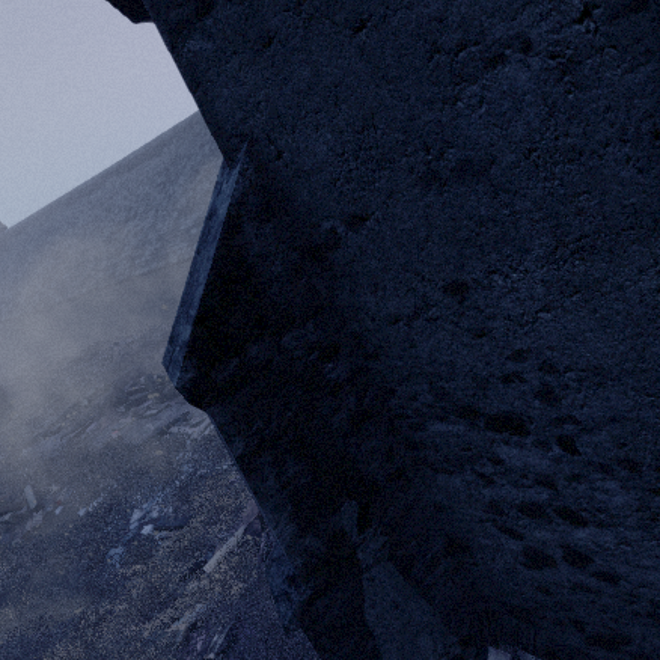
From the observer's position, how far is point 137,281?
84.0 feet

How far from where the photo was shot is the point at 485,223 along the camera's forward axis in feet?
7.89

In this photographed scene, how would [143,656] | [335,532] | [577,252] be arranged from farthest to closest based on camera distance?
[143,656], [335,532], [577,252]

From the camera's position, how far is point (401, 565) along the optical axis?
3913 millimetres

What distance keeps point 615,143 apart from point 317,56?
1.53 meters

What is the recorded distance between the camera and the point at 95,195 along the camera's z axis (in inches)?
1312

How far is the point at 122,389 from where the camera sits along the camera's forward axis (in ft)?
55.4

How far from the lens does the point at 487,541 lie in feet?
12.7

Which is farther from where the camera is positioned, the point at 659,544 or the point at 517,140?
the point at 659,544

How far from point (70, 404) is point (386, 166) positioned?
19.1 meters

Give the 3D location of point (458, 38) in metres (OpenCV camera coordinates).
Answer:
(0.58, -1.31, 1.99)

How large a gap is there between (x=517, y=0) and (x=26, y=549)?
12191 millimetres

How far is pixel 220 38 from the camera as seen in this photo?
266cm

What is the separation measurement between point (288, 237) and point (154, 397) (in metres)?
13.3

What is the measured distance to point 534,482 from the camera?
324 cm

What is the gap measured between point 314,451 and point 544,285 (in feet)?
6.18

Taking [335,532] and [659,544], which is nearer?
[659,544]

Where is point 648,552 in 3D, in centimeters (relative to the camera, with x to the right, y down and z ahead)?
(205, 141, 303)

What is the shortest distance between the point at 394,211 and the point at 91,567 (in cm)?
938

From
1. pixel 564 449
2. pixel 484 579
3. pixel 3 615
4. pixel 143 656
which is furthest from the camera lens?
pixel 3 615

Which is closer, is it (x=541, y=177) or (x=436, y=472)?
(x=541, y=177)

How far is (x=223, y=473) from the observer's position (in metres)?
9.71

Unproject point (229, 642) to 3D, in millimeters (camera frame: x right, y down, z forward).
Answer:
(-1153, 3744, 6484)
